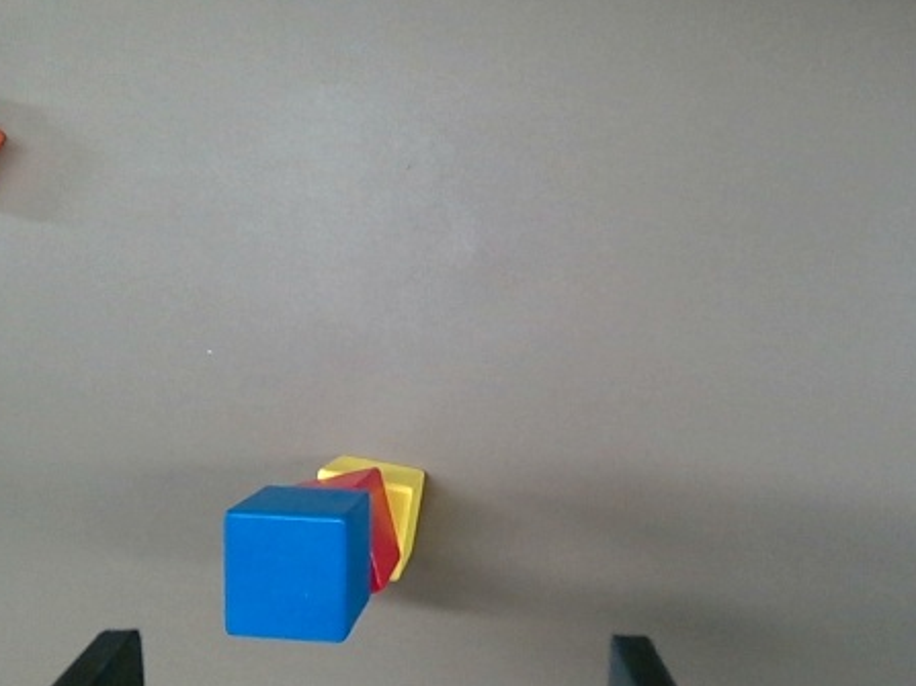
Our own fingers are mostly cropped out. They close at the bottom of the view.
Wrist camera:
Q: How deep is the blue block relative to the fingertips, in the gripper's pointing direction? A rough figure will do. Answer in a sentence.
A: Depth-wise, along the approach, the blue block lies in front of the fingers by 135 millimetres.
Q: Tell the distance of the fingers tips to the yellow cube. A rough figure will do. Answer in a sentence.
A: The yellow cube is located 244 millimetres from the end effector's fingertips.
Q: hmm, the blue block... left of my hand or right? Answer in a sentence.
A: Relative to the gripper, the blue block is on the left.
